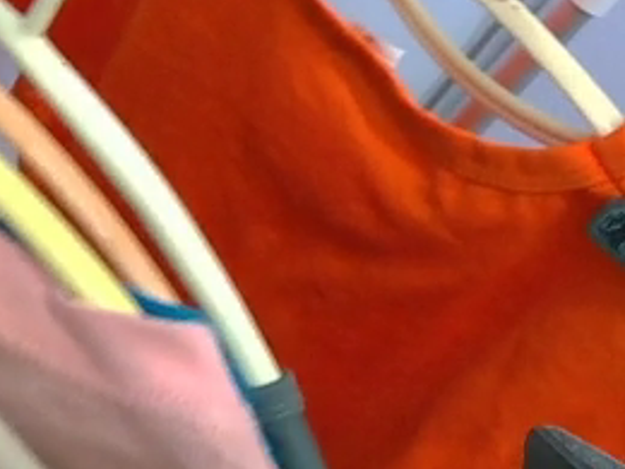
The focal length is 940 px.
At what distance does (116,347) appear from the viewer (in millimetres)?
212

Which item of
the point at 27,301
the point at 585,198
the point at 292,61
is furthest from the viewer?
the point at 292,61

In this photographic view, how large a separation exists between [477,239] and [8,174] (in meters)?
0.161

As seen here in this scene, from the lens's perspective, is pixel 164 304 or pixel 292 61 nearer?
pixel 164 304

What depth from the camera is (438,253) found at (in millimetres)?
324

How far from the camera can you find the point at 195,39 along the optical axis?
1.148 feet

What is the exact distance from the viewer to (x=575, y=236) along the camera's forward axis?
303mm

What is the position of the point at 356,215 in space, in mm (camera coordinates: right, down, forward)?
(15, -6, 331)

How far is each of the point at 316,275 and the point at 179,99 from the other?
0.277 ft

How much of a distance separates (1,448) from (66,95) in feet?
0.341

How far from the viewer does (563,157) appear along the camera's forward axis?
29.7 cm

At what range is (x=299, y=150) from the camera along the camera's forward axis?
337 millimetres

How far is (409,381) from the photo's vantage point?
342 mm

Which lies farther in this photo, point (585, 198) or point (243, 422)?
point (585, 198)

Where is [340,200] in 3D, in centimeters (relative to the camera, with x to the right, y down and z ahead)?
(0.9, -1.1, 33.3)

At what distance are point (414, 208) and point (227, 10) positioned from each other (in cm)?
9.8

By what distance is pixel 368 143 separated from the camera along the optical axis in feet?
1.061

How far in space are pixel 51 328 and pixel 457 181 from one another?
152 mm

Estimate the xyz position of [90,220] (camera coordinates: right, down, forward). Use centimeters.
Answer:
(-5.6, -0.3, 23.3)

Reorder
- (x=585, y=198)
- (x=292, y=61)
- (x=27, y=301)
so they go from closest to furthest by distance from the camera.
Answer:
(x=27, y=301) < (x=585, y=198) < (x=292, y=61)

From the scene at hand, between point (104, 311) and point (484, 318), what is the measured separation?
156 millimetres

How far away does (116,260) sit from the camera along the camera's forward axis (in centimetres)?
23.1
